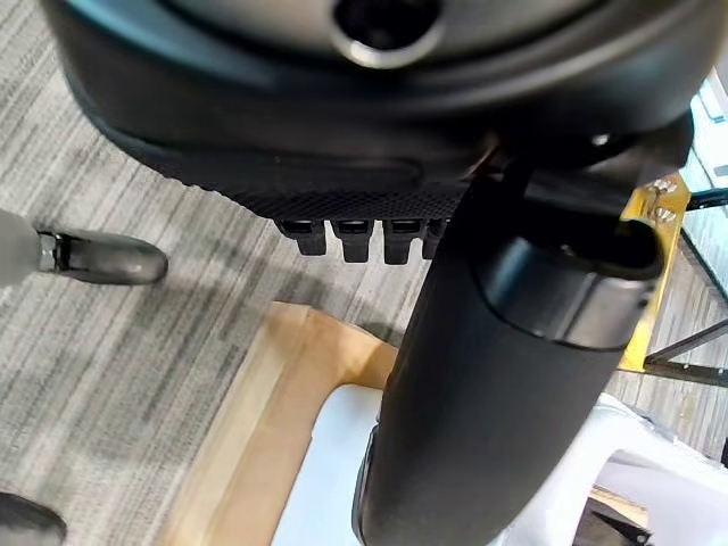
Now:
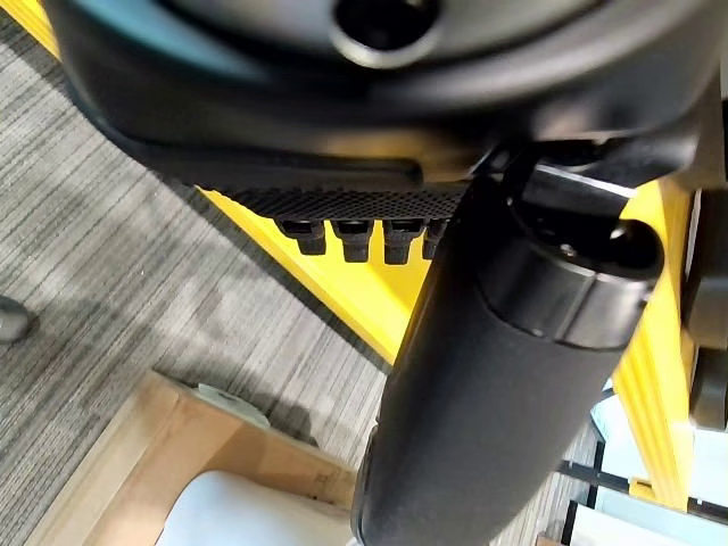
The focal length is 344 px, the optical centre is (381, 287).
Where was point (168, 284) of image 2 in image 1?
hidden
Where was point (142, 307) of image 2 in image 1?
[257, 242]
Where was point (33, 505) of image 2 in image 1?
[196, 426]
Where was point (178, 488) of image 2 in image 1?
[318, 403]
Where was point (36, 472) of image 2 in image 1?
[194, 399]
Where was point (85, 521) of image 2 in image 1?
[241, 434]
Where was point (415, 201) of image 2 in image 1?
on the gripper
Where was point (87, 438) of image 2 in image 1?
[230, 367]
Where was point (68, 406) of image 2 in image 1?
[211, 338]
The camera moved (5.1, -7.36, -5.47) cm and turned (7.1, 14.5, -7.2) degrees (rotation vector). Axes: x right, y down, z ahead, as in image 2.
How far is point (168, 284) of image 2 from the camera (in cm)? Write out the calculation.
Match in image 1: hidden, so can't triangulate
Depth by eye ≈ 58.2 cm
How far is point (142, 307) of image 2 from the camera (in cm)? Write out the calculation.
Match in image 1: (257, 242)
Lens distortion: small
Corrected for the turn = (257, 242) rotated by (-7.1, -14.5, 7.2) degrees = (154, 259)
Disparity in y = 259 - 307 = -48 px
Pixels from centre = 259 - 287 = -28 px
Depth = (focal length × move down - pixels from centre × move ahead) / disparity = (344 × (-7.36) - (-28) × (-5.47)) / (-48) = (-2531.84 - 153.16) / (-48) = -2685 / (-48) = 55.9 cm
